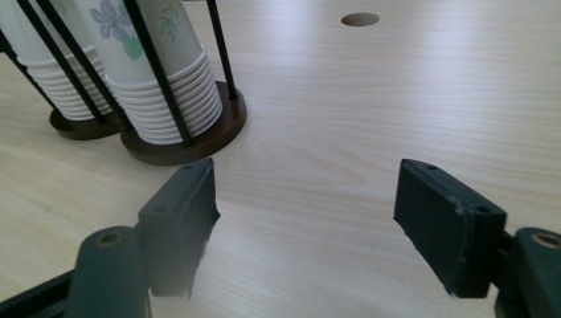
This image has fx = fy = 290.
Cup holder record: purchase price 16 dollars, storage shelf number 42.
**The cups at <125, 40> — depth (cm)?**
I'd estimate 16.7 cm.

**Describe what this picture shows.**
Two stacks of white paper cups, at least one with a floral print, stand in a dark holder with thin black rods on a light wood-grain table, with a gripper's two dark fingers in the foreground.

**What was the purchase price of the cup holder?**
The cup holder's purchase price was 16 dollars.

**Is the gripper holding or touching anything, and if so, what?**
The gripper isn't holding anything; its fingers are open with nothing between them.

